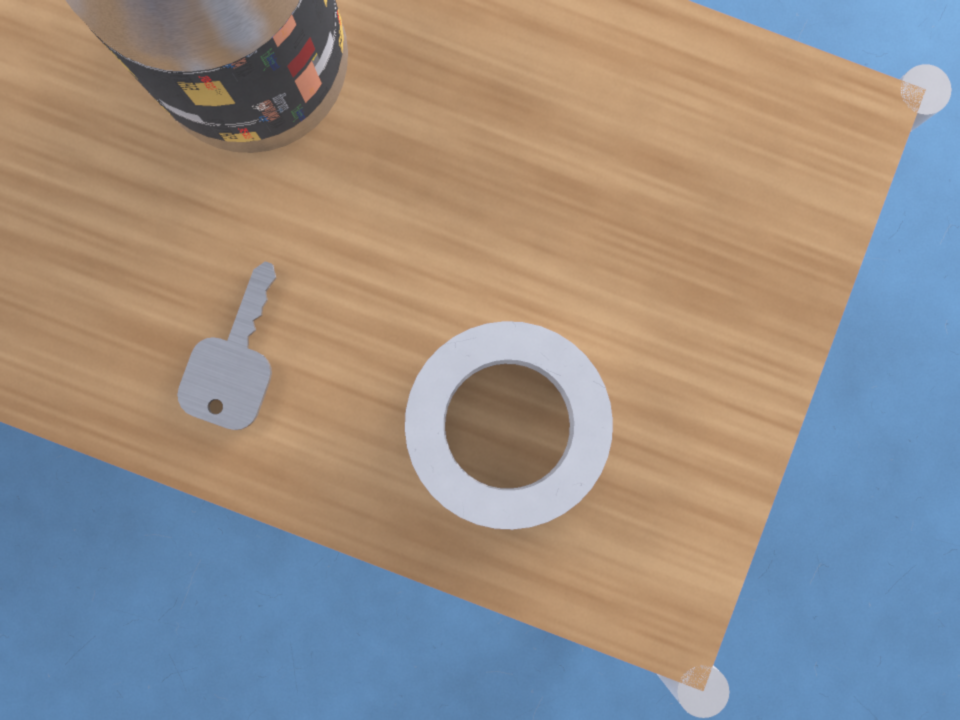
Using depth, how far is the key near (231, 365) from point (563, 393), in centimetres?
8.5 centimeters.
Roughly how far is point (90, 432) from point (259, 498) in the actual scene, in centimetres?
4.7 centimeters.
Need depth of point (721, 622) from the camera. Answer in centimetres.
40.1 centimeters.
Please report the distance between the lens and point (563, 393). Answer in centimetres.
39.4 centimeters.
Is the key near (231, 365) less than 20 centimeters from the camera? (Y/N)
N.
